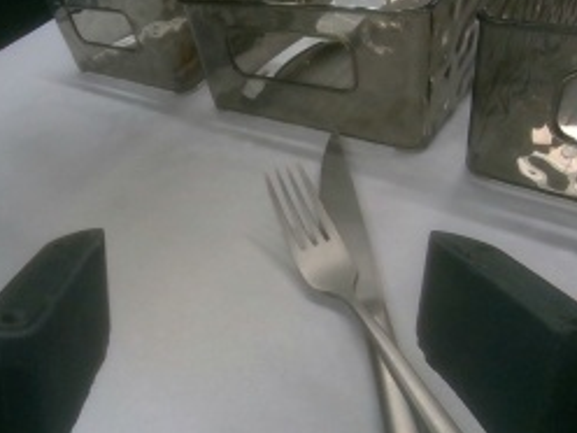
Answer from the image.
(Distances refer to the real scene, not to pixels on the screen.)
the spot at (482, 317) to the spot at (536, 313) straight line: 1.2 cm
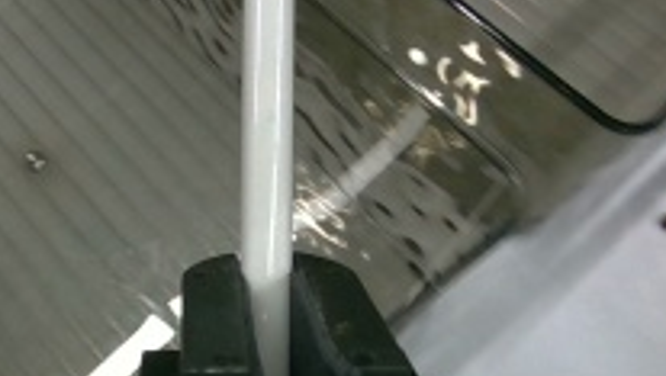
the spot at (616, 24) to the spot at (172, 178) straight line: 17.8 cm
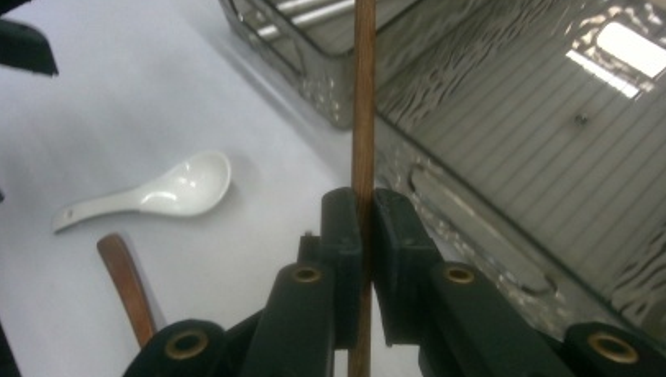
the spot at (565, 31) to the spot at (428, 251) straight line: 28.6 cm
